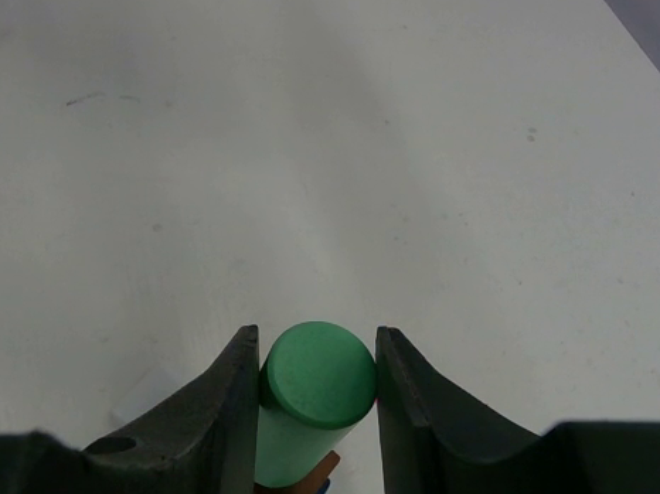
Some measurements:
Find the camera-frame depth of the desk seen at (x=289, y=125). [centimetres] That's 37.9 centimetres.
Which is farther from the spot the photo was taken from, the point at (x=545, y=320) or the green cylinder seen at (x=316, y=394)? The point at (x=545, y=320) is the more distant one.
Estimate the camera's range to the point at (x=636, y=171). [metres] About 0.488 metres from the camera.
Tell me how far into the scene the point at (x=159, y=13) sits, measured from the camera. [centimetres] 39.9 centimetres.
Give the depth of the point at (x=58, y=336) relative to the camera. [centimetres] Roughly 25.3 centimetres.
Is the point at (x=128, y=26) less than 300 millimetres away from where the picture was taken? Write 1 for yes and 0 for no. 0
